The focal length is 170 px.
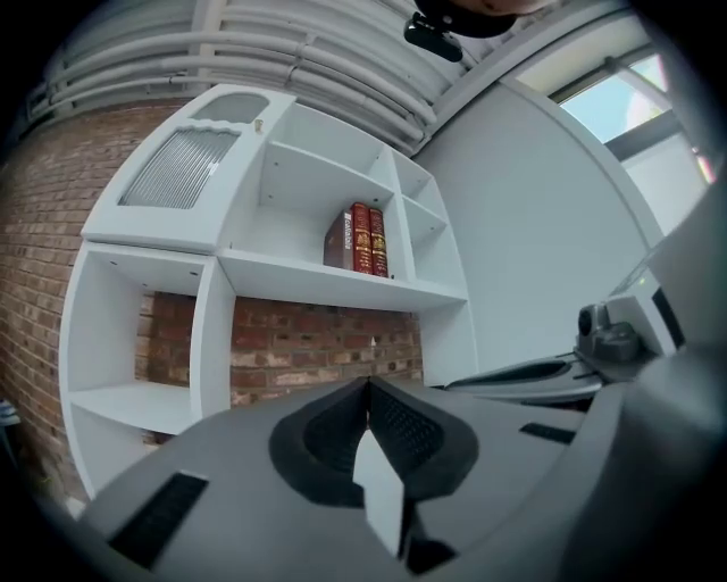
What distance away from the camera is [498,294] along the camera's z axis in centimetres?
73.5

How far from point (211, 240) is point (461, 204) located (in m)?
1.216

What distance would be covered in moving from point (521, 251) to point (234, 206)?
1064 millimetres

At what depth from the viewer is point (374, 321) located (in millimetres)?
687

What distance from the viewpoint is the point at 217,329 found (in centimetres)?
24.0

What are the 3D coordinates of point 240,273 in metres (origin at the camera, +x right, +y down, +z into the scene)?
(-0.225, -0.035, 0.270)

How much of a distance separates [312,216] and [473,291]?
0.872 meters

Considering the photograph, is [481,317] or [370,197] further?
[481,317]

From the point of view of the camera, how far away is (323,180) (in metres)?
0.431

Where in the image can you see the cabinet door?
(183,172)

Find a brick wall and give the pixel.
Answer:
[308, 342]

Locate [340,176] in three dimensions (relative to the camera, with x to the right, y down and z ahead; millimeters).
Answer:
(-69, -325, 425)

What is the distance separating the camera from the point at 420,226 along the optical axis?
2.130 feet

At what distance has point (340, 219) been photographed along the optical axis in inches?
18.92

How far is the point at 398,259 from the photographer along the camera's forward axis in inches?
17.79

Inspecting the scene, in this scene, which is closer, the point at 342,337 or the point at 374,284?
the point at 374,284

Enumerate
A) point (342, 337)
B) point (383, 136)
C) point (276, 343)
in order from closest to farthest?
point (276, 343)
point (342, 337)
point (383, 136)

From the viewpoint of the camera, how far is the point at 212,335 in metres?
0.215

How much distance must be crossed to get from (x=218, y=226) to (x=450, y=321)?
706 millimetres
